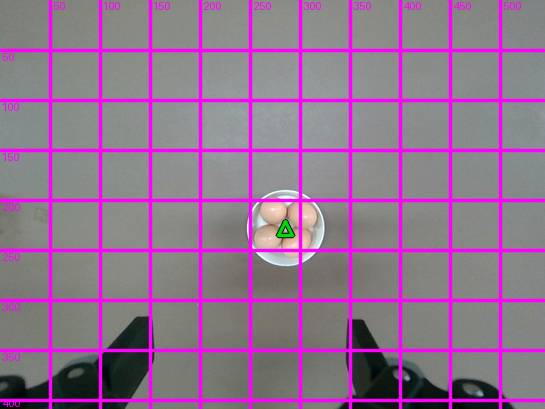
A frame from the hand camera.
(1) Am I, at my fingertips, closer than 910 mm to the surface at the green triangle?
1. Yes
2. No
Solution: 1.
